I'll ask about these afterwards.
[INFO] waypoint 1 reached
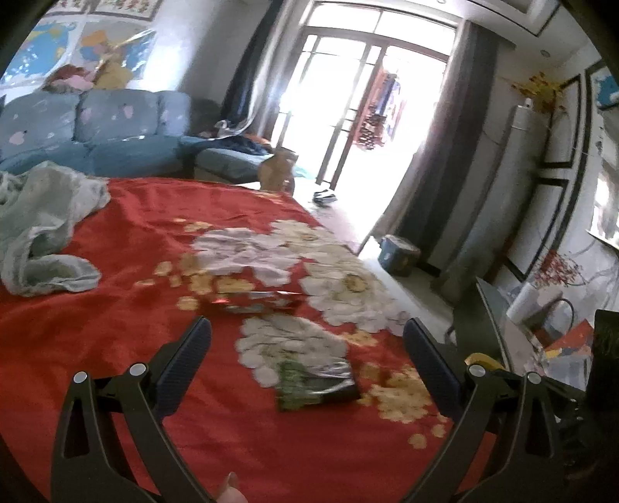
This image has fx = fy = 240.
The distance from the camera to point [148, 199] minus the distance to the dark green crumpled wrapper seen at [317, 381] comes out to 201 mm.
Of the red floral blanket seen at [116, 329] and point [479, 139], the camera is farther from point [479, 139].
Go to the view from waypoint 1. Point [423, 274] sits 1970 mm from the camera.
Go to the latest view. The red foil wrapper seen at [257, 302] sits 247 mm from the camera.
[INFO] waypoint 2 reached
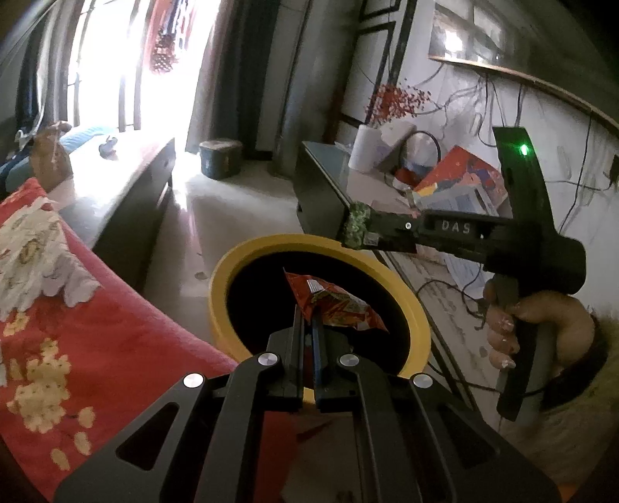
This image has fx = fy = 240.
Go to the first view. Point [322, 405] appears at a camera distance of 171 mm.
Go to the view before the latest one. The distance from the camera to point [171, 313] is 200 mm.
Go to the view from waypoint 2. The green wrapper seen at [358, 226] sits 218 mm from the camera.
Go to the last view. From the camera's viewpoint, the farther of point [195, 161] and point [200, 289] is point [195, 161].
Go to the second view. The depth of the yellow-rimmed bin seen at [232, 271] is 262 mm.
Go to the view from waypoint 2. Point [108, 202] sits 474 mm from the camera.
